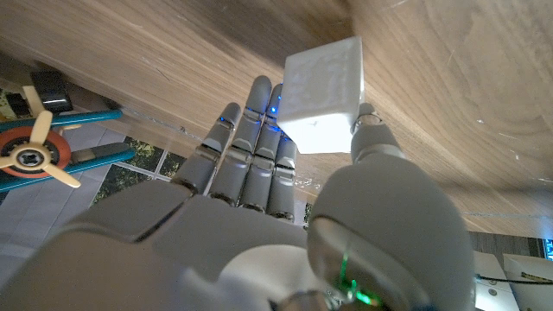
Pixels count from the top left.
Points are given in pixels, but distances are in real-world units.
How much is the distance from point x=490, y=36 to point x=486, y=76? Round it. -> Best guess: 4 cm.
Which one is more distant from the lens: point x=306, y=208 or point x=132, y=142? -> point x=306, y=208
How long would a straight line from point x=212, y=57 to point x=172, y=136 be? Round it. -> Estimated: 35 cm.
